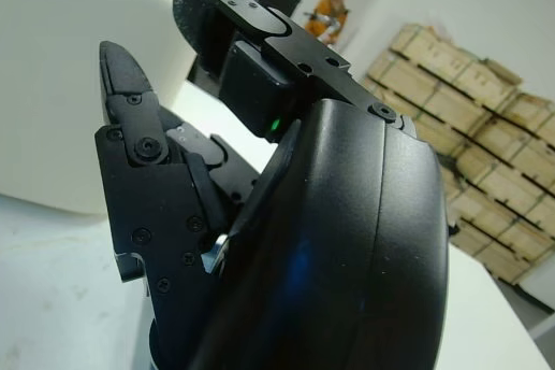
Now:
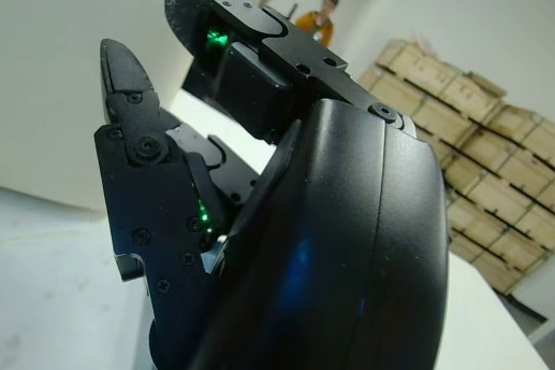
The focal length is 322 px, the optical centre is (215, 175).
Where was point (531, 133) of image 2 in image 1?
[546, 123]
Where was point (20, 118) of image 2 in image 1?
[18, 127]
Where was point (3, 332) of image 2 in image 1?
[3, 344]
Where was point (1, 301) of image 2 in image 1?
[1, 312]
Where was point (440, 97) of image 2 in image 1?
[454, 84]
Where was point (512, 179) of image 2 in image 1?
[525, 168]
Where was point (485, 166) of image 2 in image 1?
[498, 155]
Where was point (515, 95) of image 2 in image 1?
[531, 83]
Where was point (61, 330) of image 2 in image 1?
[60, 340]
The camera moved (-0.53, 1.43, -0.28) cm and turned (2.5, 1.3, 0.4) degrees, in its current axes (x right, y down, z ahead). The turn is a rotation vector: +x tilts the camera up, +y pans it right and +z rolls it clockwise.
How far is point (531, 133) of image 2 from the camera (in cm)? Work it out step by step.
Match in image 1: (546, 123)
Lens distortion: too large to triangulate
Depth ≈ 259.4 cm
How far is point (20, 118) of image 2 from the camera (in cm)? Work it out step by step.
Match in image 1: (18, 127)
Lens distortion: small
Without the rotation = (18, 127) rotated by (-2.5, -1.3, -0.4) degrees = (9, 142)
Shift in y = 142 - 118 = 24 px
Pixels from centre = 142 - 175 = -33 px
Depth = (focal length · move down - pixels from centre · move ahead) / shift = (322 · 1.43 - (-33) · (-0.28)) / 24 = (460.46 - 9.24) / 24 = 451.22 / 24 = 18.8 cm
